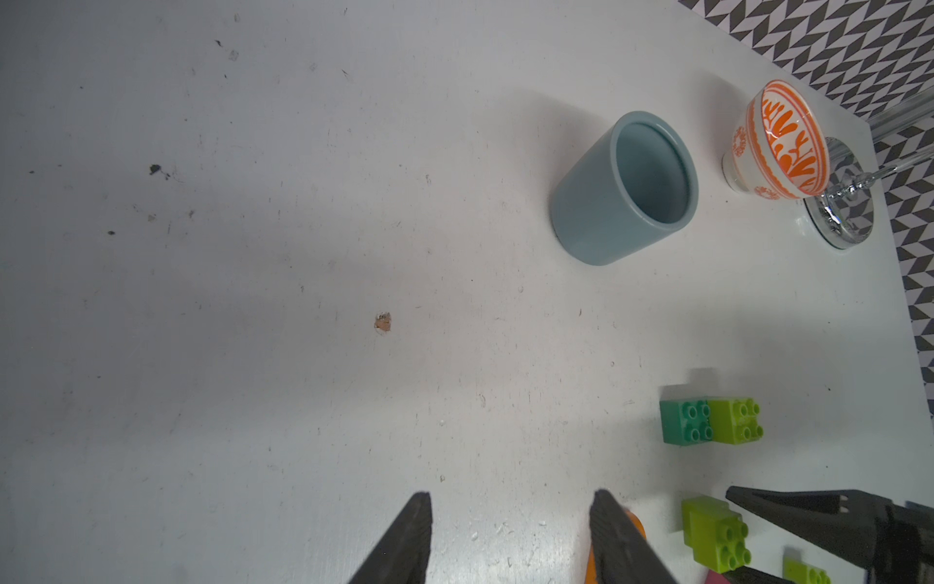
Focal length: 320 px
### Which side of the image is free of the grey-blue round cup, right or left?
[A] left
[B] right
[A]

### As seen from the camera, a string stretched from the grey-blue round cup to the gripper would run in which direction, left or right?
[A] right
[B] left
[B]

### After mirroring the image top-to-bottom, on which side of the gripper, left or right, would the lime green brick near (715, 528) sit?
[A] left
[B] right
[B]

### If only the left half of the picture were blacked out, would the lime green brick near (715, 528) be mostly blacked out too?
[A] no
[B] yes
[A]

